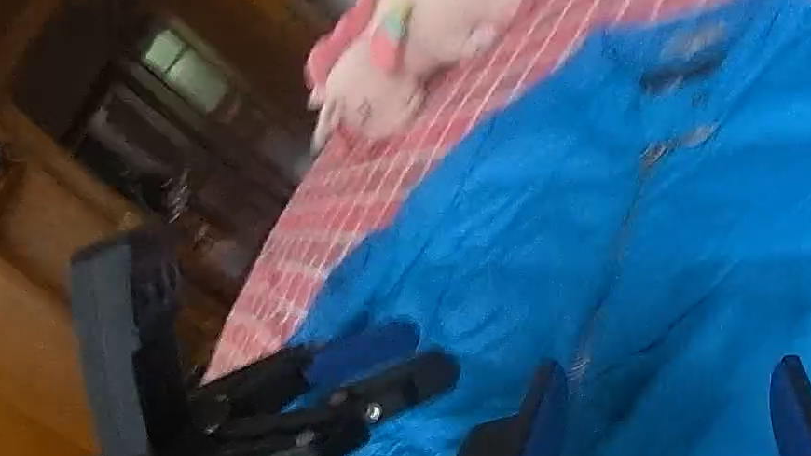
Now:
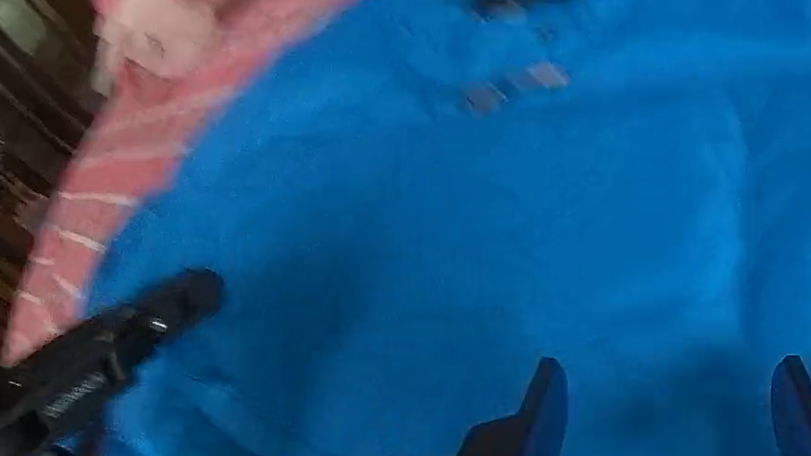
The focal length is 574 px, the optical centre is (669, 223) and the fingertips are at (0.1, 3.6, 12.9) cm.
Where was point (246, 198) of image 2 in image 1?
[461, 230]
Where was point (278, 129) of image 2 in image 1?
[484, 177]
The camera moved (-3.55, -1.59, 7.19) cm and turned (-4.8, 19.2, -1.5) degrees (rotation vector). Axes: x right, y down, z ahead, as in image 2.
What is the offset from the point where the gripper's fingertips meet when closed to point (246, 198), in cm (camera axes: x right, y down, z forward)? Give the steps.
In image 1: (461, 230)
Lens distortion: too large to triangulate
Depth by eye ≈ 23.1 cm
Right of the camera ≈ -21.3 cm
Down from the camera ≈ -1.3 cm
Offset = (right, down, depth) − fingertips = (-21.3, -1.3, 23.1) − (0.1, 3.6, 12.9) = (-21.4, -4.9, 10.2) cm
Between the fingers? no
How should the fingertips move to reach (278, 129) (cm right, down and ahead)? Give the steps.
In image 1: (484, 177)
Lens distortion: too large to triangulate
Depth by eye ≈ 25.0 cm
Right of the camera ≈ -20.8 cm
Down from the camera ≈ -5.0 cm
Offset = (right, down, depth) − fingertips = (-20.8, -5.0, 25.0) − (0.1, 3.6, 12.9) = (-20.9, -8.6, 12.1) cm
Between the fingers? no
